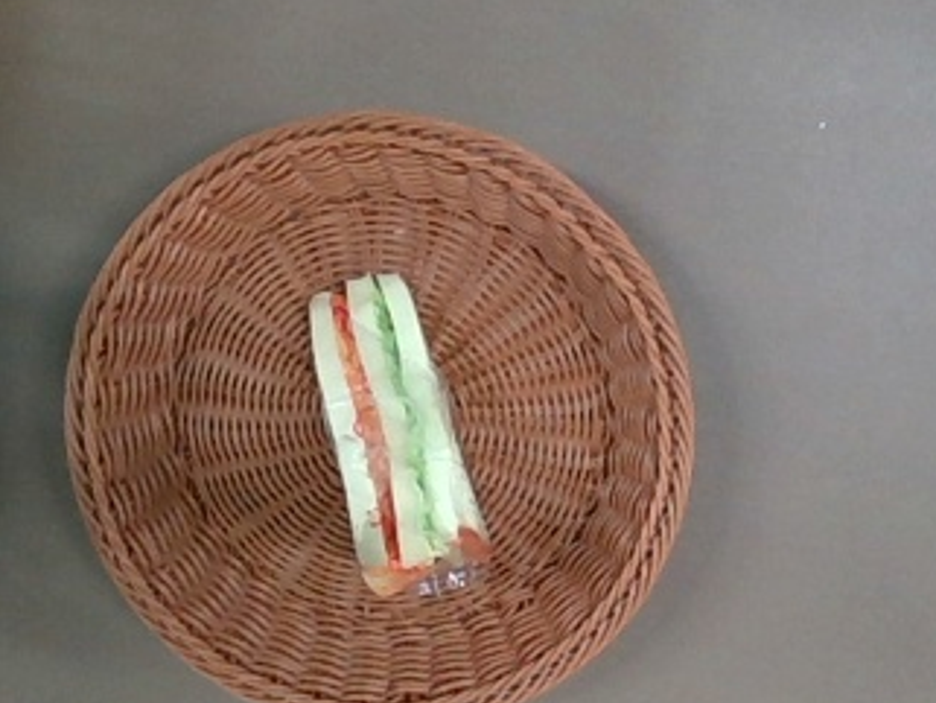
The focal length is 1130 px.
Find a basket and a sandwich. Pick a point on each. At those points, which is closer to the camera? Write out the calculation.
Basket: pixel (202, 465), depth ≈ 57.5 cm
Sandwich: pixel (418, 529), depth ≈ 46.9 cm
Compare the depths: 46.9 < 57.5
Closer: sandwich
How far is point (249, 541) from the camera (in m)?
0.579
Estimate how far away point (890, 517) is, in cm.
58.3
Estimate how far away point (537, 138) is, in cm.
55.7
